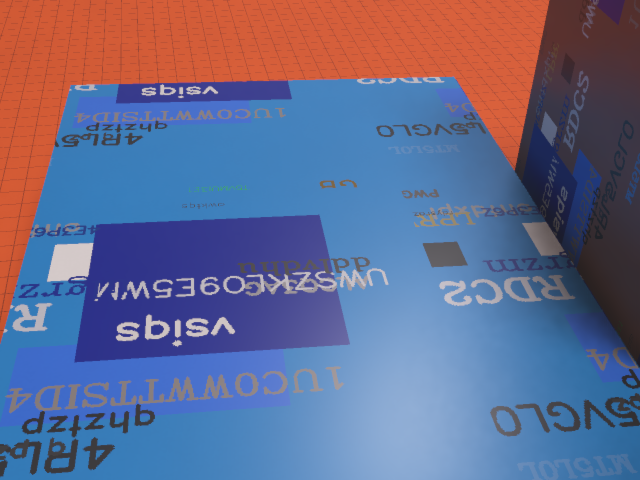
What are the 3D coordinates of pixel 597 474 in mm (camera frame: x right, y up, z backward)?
(55, -47, -161)

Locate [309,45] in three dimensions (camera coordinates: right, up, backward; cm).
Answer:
(-0.5, 10.1, -41.9)

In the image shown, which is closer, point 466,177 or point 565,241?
point 565,241

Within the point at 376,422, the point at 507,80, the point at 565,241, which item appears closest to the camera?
the point at 376,422

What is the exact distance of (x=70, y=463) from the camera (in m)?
0.16

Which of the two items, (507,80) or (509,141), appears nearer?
(509,141)

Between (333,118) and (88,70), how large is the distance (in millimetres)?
158

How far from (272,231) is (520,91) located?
0.20 m

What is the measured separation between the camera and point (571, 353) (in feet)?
0.62

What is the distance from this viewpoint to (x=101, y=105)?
0.28 meters

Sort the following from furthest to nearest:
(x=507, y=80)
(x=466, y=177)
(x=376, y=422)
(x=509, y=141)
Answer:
(x=507, y=80) → (x=509, y=141) → (x=466, y=177) → (x=376, y=422)

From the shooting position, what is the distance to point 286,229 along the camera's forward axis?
22.7 centimetres

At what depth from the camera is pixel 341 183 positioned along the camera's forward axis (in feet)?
0.81

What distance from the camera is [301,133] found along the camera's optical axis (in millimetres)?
273

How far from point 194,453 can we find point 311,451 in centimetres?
2.3

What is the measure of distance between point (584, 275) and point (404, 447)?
3.33 inches

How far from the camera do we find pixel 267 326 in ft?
0.64

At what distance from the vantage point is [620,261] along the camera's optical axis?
0.20 m

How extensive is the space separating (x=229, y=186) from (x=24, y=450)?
0.348 feet

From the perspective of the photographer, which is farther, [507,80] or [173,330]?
[507,80]

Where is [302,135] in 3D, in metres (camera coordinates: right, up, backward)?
(-0.006, 0.035, -0.272)

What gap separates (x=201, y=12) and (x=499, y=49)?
165 mm

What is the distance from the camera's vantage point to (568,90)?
0.23 metres
